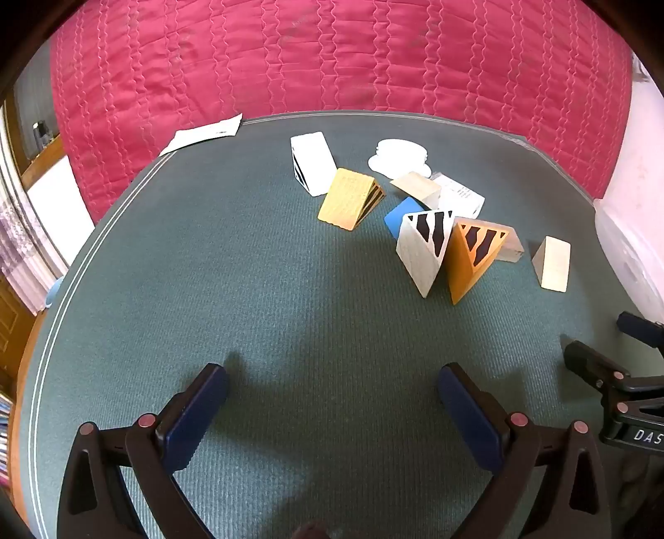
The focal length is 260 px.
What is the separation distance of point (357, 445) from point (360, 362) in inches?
1.57

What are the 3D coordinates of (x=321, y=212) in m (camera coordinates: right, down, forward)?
(-0.008, -0.058, 0.183)

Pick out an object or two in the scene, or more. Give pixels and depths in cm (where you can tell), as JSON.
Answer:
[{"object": "pale block", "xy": [554, 263]}, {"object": "orange striped wedge", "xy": [469, 261], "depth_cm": 12.0}, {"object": "paper sheet", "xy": [203, 135], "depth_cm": 34.3}, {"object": "white block", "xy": [313, 162], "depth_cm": 20.0}, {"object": "white striped wedge", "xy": [423, 253], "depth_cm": 13.0}, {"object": "red quilted cover", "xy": [332, 54]}]

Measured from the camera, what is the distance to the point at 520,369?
0.361 ft

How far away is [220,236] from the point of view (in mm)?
179

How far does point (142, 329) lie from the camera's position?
0.130 metres

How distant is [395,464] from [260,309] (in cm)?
10.6

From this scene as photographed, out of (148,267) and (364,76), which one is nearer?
(148,267)

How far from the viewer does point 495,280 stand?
0.149 meters

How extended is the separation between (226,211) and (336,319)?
0.142 m

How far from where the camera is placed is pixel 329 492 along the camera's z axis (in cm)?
8.2

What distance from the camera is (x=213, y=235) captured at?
0.181m

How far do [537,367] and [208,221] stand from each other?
262 millimetres

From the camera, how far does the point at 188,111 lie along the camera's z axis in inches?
14.37

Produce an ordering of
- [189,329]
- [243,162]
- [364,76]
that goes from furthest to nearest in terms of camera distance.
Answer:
[364,76]
[243,162]
[189,329]

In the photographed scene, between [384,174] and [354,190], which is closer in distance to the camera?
[354,190]

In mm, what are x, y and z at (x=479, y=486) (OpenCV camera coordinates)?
(67, 89, 76)

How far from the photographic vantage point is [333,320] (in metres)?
0.134
